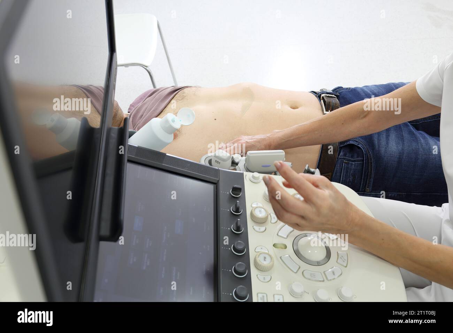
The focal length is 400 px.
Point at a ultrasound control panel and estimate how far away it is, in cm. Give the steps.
Pixel: (228, 242)
Endpoints: (123, 222), (400, 277)
Size in the image = sqrt((400 - 123)^2 + (277 - 222)^2) = 282 px
True size: about 41.4 cm
Depth = focal length * true size / size in the image = 400 * 41.4 / 282 = 58.7 cm
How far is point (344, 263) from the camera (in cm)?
59.8
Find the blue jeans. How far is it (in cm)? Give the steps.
Pixel: (392, 155)
Endpoints: (310, 91), (446, 201)
Size in the image = sqrt((446 - 310)^2 + (201 - 91)^2) = 175 px
True size: about 40.3 cm
Depth = focal length * true size / size in the image = 400 * 40.3 / 175 = 92.1 cm
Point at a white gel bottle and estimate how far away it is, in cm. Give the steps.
Pixel: (161, 129)
Endpoints: (131, 144), (194, 112)
Size in the image = sqrt((194 - 131)^2 + (144 - 112)^2) = 71 px
True size: about 13.3 cm
Depth = focal length * true size / size in the image = 400 * 13.3 / 71 = 74.9 cm
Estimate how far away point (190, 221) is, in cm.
61.1
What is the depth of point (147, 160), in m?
0.660
